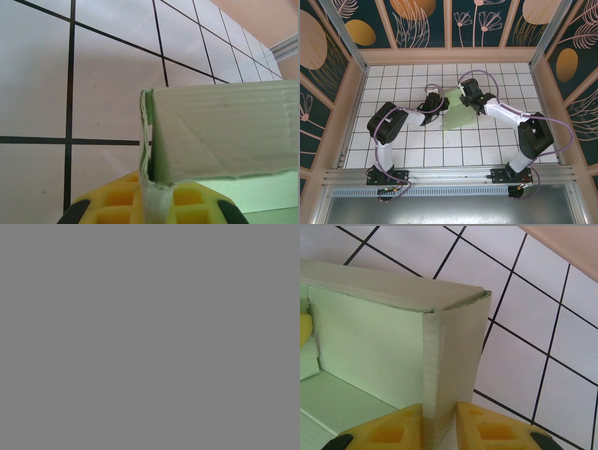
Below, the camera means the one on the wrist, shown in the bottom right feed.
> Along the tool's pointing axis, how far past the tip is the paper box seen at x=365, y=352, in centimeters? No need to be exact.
6cm
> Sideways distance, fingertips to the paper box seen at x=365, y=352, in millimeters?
left 55mm
